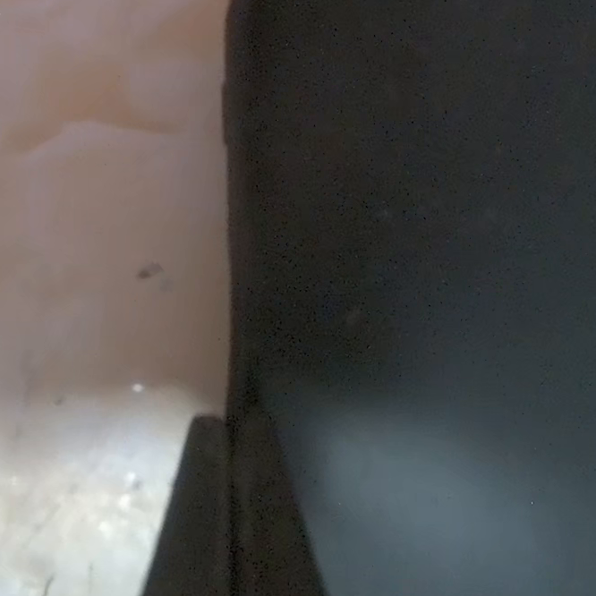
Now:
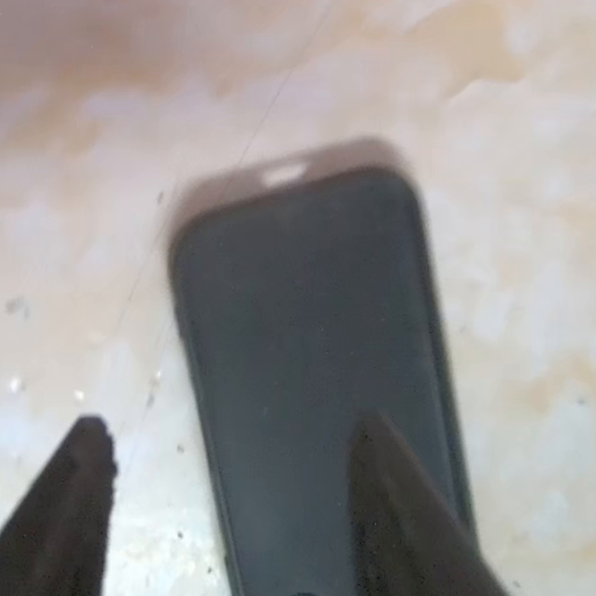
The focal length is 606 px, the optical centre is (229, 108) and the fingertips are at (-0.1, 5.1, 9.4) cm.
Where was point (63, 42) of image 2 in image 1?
out of view
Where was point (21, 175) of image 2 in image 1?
[173, 88]
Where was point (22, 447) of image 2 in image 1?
[144, 470]
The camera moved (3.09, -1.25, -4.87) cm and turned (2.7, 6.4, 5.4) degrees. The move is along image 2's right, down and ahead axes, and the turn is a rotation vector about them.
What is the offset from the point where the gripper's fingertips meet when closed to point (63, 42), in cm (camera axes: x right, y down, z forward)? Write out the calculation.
Match in image 1: out of view, so can't triangulate
Estimated depth ≈ 15.2 cm
Right of the camera ≈ -4.2 cm
Down from the camera ≈ -1.5 cm
From the fingertips = (right, down, depth) - fingertips = (-4.2, -1.5, 15.2) - (-0.1, 5.1, 9.4) = (-4.1, -6.6, 5.8) cm
Is that point where the fingertips would close? no
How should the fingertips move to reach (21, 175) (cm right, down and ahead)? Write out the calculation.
Match in image 1: (173, 88)
Lens distortion: small
With the camera's turn undone = (173, 88) rotated by (-2.7, -6.4, -5.4) degrees = (104, 125)
Disparity in x = 104 - 21 = 83 px
Pixels from centre = 104 - 229 = -125 px
Depth = (focal length · move right - pixels from centre · move ahead) / disparity = (606 · 3.09 - (-125) · (-4.87)) / 83 = (1872.54 - 608.75) / 83 = 1263.79 / 83 = 15.2 cm
Right of the camera = (x - centre x) · depth / focal length = (21 - 229) · 15.2 / 606 = -5.2 cm
Down from the camera = (y - centre y) · depth / focal length = (175 - 108) · 15.2 / 606 = 1.7 cm
From the fingertips = (right, down, depth) - fingertips = (-5.2, 1.7, 15.2) - (-0.1, 5.1, 9.4) = (-5.1, -3.4, 5.8) cm
Is that point where the fingertips would close? no
